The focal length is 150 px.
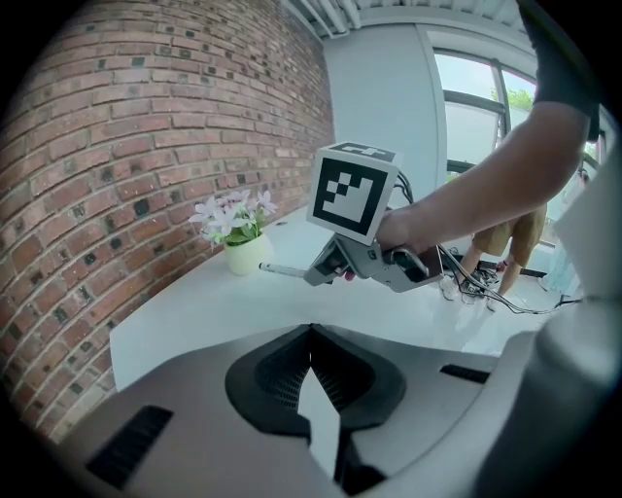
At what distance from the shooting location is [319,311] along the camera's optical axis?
0.243 meters

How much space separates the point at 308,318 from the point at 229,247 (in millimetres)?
243

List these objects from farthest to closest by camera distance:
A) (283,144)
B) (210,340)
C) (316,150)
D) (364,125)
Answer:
(364,125) → (316,150) → (283,144) → (210,340)

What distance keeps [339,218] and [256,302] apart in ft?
0.788

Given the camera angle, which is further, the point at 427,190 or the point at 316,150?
the point at 427,190

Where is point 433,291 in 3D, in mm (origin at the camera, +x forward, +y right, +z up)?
(242, 250, -83)

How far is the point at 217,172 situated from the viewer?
1.483 feet

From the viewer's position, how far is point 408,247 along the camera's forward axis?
4.99 inches

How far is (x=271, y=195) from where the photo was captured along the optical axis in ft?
2.402

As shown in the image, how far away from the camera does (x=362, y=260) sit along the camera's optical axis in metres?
0.135

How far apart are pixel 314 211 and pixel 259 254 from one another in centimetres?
27.3

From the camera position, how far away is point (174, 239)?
14.23 inches

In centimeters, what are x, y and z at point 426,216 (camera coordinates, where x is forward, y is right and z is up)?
(11.5, 10.7, 3.2)

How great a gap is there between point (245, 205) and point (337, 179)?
297 millimetres

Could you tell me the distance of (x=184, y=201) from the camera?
37.1 cm

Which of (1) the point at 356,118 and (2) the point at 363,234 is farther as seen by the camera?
(1) the point at 356,118

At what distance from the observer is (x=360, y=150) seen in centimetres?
10.5

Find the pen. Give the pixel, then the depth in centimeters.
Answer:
(283, 269), 26.3 centimeters
